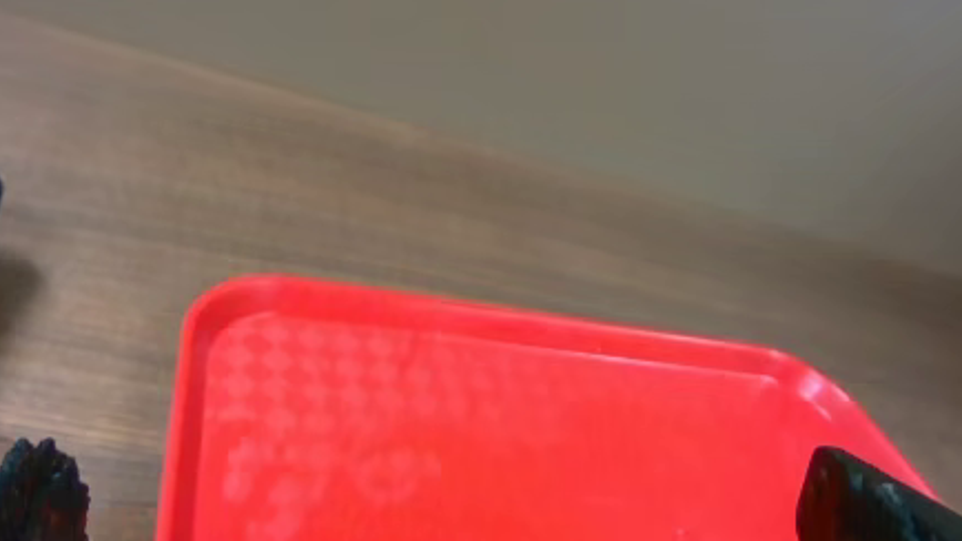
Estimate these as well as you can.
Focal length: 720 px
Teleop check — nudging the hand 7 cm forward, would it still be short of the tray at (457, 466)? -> yes
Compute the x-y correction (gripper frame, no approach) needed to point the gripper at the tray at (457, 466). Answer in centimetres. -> right by 0.7; down by 15.8
